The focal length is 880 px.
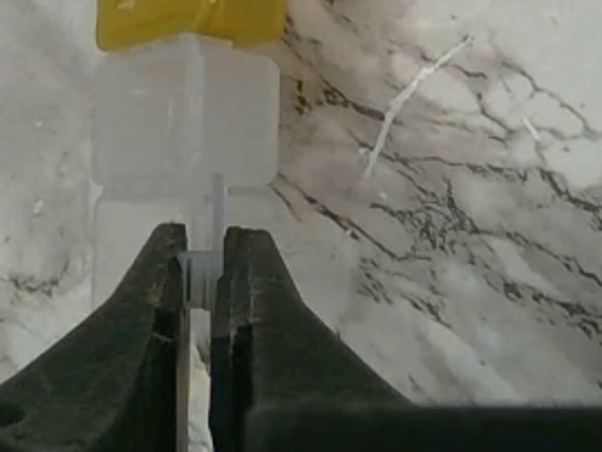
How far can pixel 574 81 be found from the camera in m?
0.211

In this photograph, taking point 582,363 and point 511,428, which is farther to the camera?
point 582,363

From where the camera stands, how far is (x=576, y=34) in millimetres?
211

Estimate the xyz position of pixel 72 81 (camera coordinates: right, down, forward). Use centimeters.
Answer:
(-6.4, -4.0, 24.0)

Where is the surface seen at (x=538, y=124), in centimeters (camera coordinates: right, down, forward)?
(5.7, -2.5, 21.3)

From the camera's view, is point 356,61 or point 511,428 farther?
point 356,61

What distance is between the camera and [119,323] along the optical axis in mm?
100

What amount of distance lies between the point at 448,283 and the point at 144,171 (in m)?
0.085

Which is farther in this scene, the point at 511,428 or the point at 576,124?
the point at 576,124

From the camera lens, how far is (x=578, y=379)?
0.212m

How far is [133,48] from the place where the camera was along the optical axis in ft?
0.566

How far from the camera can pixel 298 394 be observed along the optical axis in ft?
0.265

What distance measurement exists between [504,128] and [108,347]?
0.145 metres

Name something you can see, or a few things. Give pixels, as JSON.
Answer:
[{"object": "small clear plastic container", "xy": [180, 117]}]

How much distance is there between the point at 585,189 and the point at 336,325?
68 mm

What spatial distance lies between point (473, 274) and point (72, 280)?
106 mm

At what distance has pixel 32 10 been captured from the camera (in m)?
0.242

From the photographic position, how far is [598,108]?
210 mm
